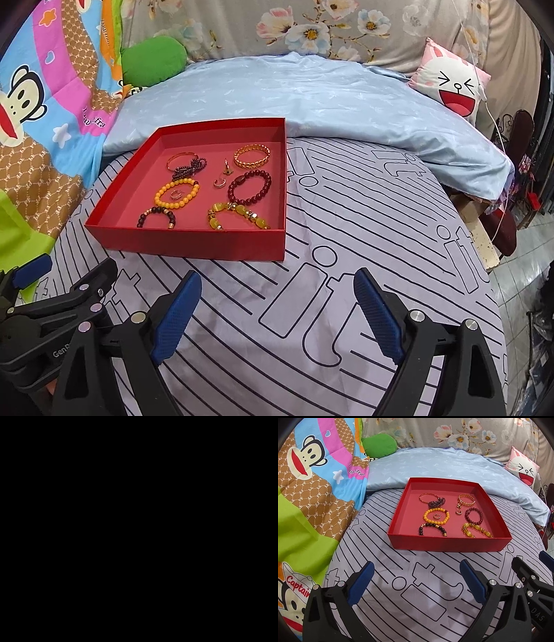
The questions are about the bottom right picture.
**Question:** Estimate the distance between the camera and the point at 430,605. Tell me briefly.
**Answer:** 0.137 m, roughly.

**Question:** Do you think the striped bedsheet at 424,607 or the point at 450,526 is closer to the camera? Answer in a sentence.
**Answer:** That's the striped bedsheet at 424,607.

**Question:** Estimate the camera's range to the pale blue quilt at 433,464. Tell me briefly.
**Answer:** Close to 0.458 m.

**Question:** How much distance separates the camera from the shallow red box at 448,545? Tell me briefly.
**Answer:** About 0.176 m from the camera.

